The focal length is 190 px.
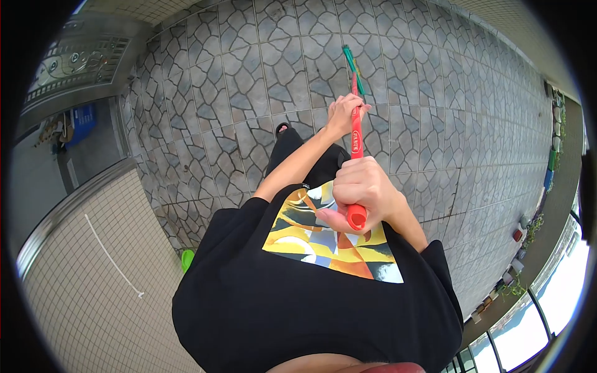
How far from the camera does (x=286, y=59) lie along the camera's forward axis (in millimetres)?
1093

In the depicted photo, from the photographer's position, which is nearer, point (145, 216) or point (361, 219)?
point (361, 219)

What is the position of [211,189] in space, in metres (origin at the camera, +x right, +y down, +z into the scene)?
(-0.808, -0.068, 1.547)

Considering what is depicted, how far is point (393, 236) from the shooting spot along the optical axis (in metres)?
0.311

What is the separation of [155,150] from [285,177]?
5.384ft

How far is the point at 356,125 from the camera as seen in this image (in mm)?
376

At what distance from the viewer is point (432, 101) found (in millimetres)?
1181

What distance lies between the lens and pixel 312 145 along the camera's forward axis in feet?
1.396

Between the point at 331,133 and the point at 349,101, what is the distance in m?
0.105

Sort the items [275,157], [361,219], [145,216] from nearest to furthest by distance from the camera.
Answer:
[361,219], [275,157], [145,216]

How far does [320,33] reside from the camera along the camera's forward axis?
1002 mm

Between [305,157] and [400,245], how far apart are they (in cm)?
26.7

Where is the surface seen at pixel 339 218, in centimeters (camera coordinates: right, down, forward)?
(4.4, 2.5, 22.7)

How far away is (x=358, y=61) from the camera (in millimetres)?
1098

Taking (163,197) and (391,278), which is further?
(163,197)

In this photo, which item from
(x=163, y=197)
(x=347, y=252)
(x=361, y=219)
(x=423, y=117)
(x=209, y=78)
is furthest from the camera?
(x=163, y=197)

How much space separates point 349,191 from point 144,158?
1.968m

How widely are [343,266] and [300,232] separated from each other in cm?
7.4

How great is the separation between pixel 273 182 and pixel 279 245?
18.8 cm

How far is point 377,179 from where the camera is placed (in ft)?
0.686

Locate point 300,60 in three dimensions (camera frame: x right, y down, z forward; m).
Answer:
(-0.014, -0.965, 1.093)

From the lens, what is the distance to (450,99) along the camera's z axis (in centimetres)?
114.8
